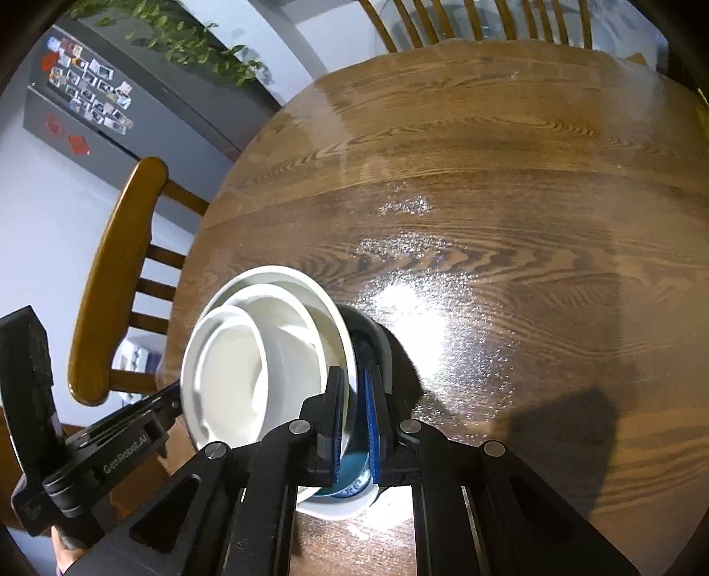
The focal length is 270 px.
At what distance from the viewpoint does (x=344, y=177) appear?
0.829ft

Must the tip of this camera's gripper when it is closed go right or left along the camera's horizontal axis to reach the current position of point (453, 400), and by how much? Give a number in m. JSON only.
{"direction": "right", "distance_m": 0.061}

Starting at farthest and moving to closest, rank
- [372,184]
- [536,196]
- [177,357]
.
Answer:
[177,357]
[372,184]
[536,196]

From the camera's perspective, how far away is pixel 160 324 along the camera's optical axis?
390 mm

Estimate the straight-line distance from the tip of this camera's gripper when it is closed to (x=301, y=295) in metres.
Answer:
0.05

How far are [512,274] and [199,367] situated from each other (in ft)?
0.70

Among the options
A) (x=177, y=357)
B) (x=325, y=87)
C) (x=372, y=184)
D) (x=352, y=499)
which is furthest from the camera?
(x=325, y=87)

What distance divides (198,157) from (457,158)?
109.2cm

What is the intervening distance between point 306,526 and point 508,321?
0.21 m

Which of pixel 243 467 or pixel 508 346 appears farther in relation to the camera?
pixel 508 346

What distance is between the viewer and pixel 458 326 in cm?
16.6

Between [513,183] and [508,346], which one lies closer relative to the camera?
[508,346]

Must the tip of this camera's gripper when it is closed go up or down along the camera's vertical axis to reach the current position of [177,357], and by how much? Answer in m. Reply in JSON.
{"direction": "down", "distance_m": 0.033}

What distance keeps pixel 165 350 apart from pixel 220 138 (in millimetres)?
922

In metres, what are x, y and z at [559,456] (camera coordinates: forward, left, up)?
(0.110, -0.125, -0.092)

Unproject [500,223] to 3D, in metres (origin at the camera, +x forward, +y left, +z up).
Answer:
(0.171, -0.108, 0.058)

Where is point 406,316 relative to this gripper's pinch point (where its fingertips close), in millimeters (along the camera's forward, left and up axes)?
(54, -36, 27)

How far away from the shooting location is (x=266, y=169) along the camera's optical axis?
0.33 m

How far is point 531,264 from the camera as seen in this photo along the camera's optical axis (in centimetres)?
15.3

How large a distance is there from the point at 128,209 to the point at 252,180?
0.818 feet

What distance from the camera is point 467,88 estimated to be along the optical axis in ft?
0.73

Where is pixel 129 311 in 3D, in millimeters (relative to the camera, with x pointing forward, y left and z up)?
(344, 370, -13)

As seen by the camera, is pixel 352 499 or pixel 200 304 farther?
pixel 200 304

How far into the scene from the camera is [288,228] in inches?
10.36

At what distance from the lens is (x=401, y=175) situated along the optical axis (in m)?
0.22

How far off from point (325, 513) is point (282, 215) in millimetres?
273

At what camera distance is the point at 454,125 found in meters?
0.21
